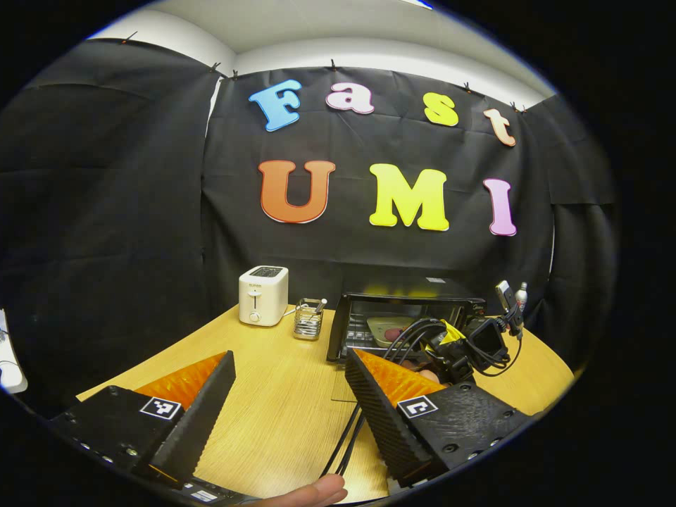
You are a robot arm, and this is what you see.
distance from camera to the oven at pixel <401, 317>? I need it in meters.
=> About 0.546 m.
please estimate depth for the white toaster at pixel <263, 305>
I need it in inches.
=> Roughly 20.7 in from the viewpoint.
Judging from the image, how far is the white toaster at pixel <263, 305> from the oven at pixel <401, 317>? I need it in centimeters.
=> My estimate is 35.4 cm.
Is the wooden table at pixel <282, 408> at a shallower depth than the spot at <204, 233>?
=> Yes.
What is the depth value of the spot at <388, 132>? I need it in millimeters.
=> It's about 831 mm away.
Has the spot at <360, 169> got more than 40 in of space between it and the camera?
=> No.
